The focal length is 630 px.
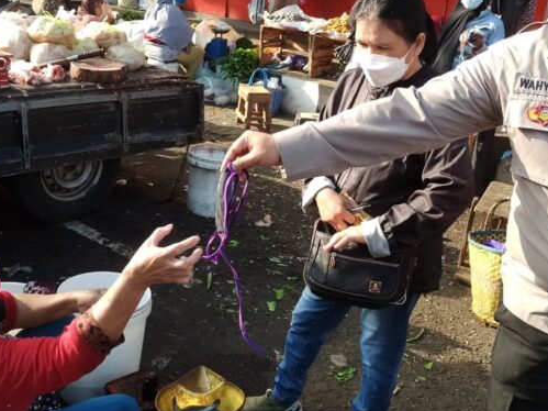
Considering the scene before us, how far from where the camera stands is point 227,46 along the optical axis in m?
9.24

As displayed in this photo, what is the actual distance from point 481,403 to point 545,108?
2361mm

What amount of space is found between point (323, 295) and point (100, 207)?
139 inches

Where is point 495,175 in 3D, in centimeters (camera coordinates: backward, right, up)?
(-576, 201, 28)

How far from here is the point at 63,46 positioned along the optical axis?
5.21 m

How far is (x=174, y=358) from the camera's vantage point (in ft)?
12.4

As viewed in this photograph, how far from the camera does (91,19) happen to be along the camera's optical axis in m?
6.78

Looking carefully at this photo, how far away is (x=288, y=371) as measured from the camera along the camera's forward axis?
10.2 feet

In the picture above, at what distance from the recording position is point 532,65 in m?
1.86

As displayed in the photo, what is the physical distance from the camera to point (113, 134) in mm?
5039

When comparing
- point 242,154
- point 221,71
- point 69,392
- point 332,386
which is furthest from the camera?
point 221,71

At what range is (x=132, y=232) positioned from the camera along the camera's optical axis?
527 centimetres

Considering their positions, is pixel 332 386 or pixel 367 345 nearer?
pixel 367 345

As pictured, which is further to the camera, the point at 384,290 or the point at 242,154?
the point at 384,290

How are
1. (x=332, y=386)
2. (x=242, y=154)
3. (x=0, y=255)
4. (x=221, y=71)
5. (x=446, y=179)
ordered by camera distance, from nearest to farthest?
1. (x=242, y=154)
2. (x=446, y=179)
3. (x=332, y=386)
4. (x=0, y=255)
5. (x=221, y=71)

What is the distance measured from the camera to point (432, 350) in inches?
161

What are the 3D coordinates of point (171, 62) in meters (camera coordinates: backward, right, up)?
(-7.63, -1.24, 1.74)

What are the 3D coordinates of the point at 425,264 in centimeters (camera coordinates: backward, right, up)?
(-262, 62, -24)

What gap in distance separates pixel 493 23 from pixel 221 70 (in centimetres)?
446

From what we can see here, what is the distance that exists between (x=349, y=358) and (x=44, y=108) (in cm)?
274

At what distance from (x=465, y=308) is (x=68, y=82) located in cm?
340

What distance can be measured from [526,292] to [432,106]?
0.63 meters

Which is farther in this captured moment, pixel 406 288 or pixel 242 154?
pixel 406 288
